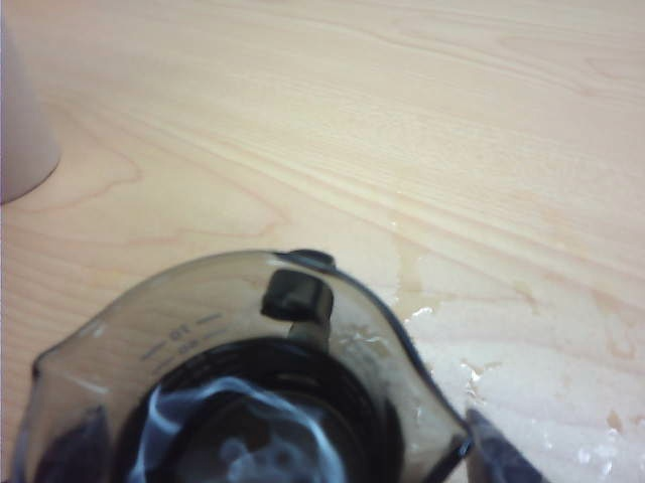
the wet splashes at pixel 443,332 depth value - 142 mm
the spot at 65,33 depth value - 302 mm
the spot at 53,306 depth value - 156 mm
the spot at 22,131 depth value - 183 mm
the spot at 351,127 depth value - 218 mm
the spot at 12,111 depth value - 176 mm
